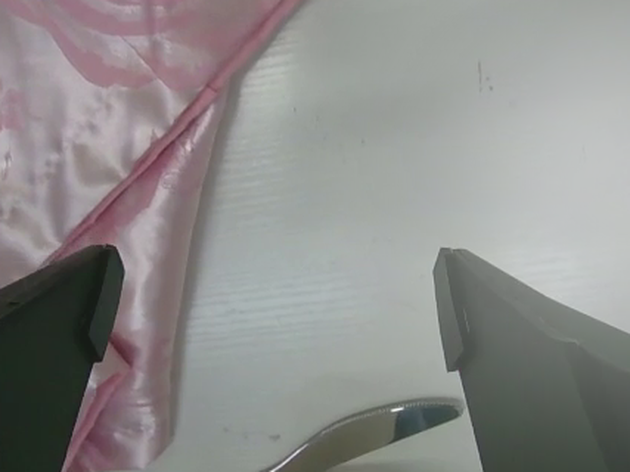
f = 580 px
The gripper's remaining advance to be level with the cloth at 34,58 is 0.128 m.
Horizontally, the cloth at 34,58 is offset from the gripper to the left.
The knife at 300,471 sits 0.210 m from the gripper's fingertips.
